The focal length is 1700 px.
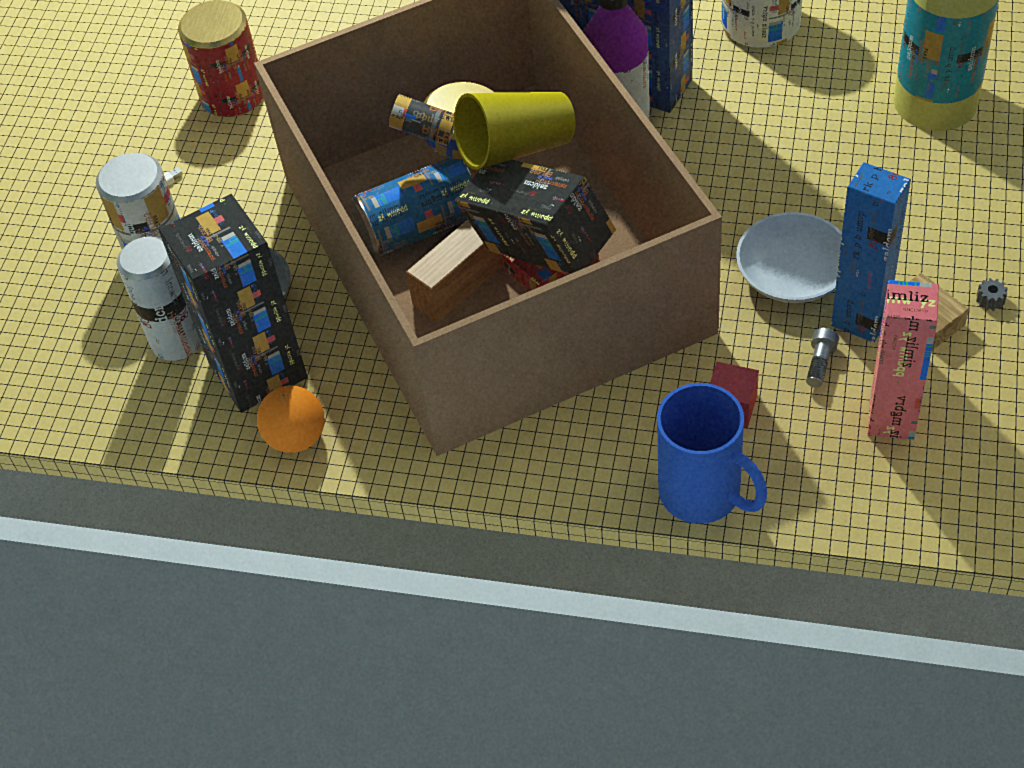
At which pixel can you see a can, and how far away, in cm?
(158, 299), 159.5 cm

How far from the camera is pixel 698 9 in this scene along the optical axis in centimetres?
191.2

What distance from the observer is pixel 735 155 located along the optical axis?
1777mm

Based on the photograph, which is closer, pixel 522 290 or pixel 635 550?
pixel 522 290

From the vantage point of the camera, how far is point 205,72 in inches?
71.42

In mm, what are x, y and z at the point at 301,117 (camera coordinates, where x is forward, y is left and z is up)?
(1742, 216, 274)

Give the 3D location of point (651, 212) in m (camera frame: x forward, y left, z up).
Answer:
(1.663, -0.137, 0.168)

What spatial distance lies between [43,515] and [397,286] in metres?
1.06

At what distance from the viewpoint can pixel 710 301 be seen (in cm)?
159.5

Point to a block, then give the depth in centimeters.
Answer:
[451,272], 164.2 centimeters

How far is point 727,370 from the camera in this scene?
1566 mm

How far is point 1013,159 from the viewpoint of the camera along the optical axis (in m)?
1.74

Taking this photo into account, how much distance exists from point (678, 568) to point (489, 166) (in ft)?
3.09

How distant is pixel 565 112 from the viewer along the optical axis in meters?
1.61

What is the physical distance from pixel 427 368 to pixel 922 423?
1.517ft

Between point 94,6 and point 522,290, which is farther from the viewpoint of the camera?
point 94,6

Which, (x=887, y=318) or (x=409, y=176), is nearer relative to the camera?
(x=887, y=318)

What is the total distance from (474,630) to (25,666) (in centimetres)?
47.8

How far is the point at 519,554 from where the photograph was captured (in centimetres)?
243.4
